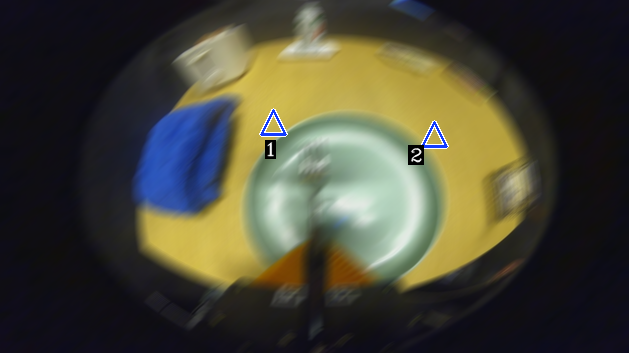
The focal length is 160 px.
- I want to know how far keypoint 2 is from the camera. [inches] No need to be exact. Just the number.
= 8
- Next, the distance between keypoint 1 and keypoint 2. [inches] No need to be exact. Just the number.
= 10
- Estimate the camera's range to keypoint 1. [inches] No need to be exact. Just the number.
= 8
